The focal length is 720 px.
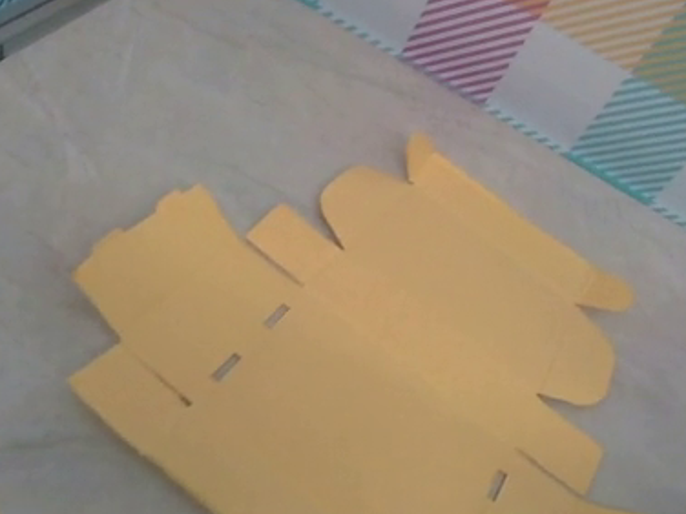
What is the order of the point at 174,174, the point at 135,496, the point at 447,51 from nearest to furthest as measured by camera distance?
the point at 135,496
the point at 174,174
the point at 447,51

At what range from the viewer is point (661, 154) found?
2.008 feet

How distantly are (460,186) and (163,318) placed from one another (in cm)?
25.5

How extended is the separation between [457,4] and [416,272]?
270 millimetres

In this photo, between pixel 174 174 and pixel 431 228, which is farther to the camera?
pixel 431 228

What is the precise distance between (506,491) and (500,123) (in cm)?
33.9

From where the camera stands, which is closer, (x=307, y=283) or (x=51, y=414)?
(x=51, y=414)

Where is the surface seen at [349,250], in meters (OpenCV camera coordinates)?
(0.004, -0.004, 0.440)

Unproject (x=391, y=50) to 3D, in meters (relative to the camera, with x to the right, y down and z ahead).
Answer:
(0.044, -0.186, 0.641)

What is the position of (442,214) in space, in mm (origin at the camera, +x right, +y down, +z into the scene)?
(69, -30, 498)

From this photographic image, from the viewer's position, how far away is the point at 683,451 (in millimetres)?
437

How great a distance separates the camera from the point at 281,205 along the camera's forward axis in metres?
0.443

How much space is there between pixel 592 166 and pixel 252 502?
0.459 metres

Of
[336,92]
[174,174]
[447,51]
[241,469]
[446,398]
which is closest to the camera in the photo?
[241,469]

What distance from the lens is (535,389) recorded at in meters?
0.423

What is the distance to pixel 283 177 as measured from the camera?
46.1 cm

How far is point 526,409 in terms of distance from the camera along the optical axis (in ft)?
1.349

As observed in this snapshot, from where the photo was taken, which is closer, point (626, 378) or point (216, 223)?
point (216, 223)

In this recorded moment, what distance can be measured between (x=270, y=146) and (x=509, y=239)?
0.180m

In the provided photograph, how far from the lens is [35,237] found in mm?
362

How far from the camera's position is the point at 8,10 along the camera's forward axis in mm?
524

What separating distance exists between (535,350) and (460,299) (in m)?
0.056

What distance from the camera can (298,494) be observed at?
326 mm
